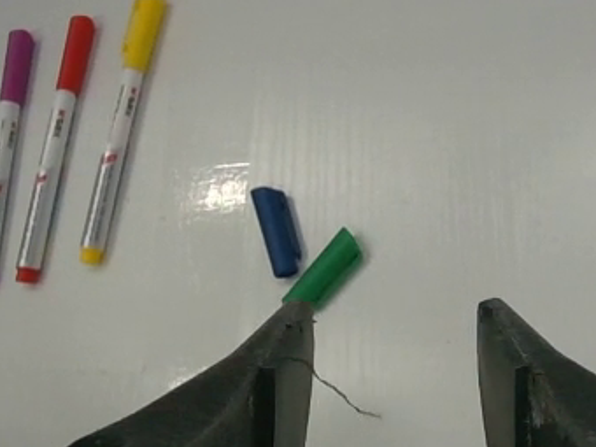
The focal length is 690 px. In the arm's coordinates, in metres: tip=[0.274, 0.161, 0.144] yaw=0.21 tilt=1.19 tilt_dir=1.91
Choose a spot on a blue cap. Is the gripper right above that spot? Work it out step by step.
Blue cap: pixel (272, 205)
Where the gripper would land: (501, 366)
Error right in the picture ≈ -0.096 m
Error up in the picture ≈ 0.073 m
Picture right, in the arm's axes = (cos(yaw), sin(yaw)) = (cos(0.21), sin(0.21)) = (0.978, 0.208)
Picture up, in the arm's axes = (-sin(yaw), cos(yaw)) = (-0.208, 0.978)
Move = error right × picture right + error up × picture up = -0.096 × (0.978, 0.208) + 0.073 × (-0.208, 0.978) = (-0.109, 0.051) m
Target = tip + move = (0.274, 0.161) + (-0.109, 0.051) = (0.165, 0.212) m
Length of the move = √((-0.109)² + 0.051²) = 0.120 m
Lined up (within 0.02 m)? 0.120 ≥ 0.02, so no
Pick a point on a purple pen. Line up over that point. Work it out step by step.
Purple pen: pixel (20, 48)
Where the gripper would land: (501, 366)
Error right in the picture ≈ -0.252 m
Error up in the picture ≈ 0.177 m
Picture right, in the arm's axes = (cos(yaw), sin(yaw)) = (cos(0.21), sin(0.21)) = (0.978, 0.208)
Picture up, in the arm's axes = (-sin(yaw), cos(yaw)) = (-0.208, 0.978)
Move = error right × picture right + error up × picture up = -0.252 × (0.978, 0.208) + 0.177 × (-0.208, 0.978) = (-0.283, 0.121) m
Target = tip + move = (0.274, 0.161) + (-0.283, 0.121) = (-0.009, 0.282) m
Length of the move = √((-0.283)² + 0.121²) = 0.308 m
Lined up to begin with (within 0.02 m)? 0.308 ≥ 0.02, so no
